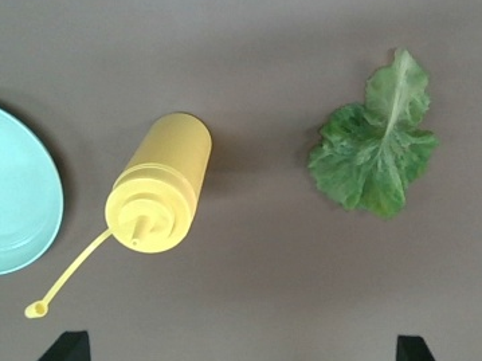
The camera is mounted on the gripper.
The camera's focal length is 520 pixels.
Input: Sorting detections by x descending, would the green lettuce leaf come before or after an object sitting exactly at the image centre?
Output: before
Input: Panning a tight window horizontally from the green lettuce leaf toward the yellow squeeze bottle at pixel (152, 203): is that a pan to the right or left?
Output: left
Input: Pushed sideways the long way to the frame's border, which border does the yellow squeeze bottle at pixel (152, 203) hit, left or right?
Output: right
